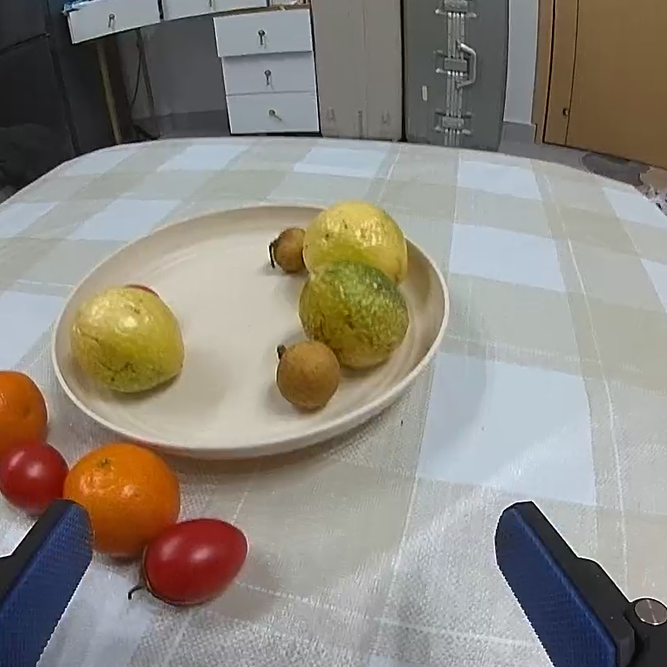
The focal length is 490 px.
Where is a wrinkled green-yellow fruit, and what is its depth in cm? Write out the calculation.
Pixel: (127, 340)
Edges: (103, 292), (151, 388)
Size in pixels = √((151 − 103)² + (388 − 292)²) = 107 px
Real size ≈ 5.0 cm
Depth = focal length × real size / size in pixels = 490 × 5.0 / 107 = 22.9 cm
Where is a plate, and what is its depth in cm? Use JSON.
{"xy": [233, 304], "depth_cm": 28.1}
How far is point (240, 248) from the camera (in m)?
0.326
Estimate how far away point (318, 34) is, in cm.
165.1
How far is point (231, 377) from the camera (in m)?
0.238
